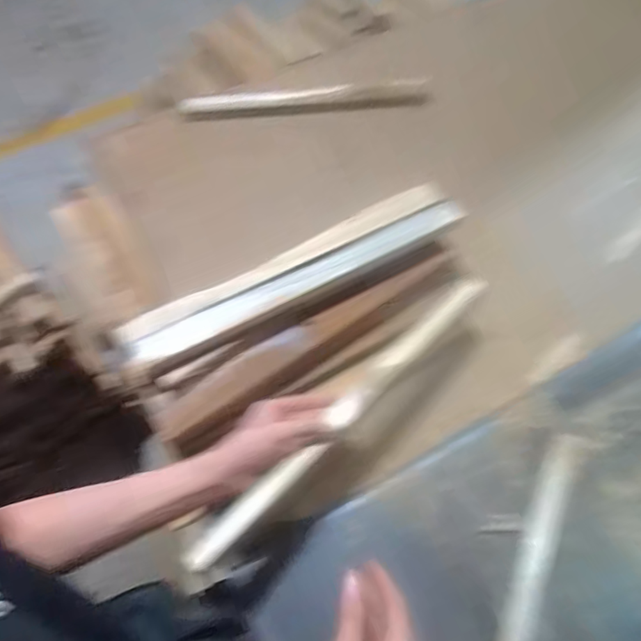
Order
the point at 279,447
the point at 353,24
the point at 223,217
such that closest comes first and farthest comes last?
1. the point at 279,447
2. the point at 223,217
3. the point at 353,24

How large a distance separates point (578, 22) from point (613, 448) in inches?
37.28

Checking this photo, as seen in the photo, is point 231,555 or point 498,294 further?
point 498,294

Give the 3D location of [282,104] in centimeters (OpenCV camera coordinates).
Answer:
(-7.7, -42.4, 97.8)

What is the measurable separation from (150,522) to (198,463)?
67 mm

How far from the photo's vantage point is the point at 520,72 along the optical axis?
1.13m

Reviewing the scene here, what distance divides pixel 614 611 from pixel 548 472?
15.1cm

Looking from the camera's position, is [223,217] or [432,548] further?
[223,217]

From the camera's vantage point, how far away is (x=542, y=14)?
42.31 inches

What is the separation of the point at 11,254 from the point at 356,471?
0.73 m

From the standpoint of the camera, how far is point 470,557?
0.58 meters

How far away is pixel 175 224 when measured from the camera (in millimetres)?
993

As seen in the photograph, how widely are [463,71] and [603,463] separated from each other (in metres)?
0.85

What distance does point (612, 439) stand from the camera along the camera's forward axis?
649 millimetres

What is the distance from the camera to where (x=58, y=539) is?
0.42 meters

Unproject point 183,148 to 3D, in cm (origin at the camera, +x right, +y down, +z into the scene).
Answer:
(-26.4, -33.0, 94.8)

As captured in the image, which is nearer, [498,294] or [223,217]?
[498,294]

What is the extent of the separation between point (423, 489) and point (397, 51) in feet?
3.05

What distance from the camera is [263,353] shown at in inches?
25.82

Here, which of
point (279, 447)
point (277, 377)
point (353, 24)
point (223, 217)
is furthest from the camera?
point (353, 24)

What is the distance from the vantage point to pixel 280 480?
506 mm

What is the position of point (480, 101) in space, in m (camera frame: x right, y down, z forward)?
(0.355, -0.492, 1.136)

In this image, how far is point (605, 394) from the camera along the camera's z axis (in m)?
0.67
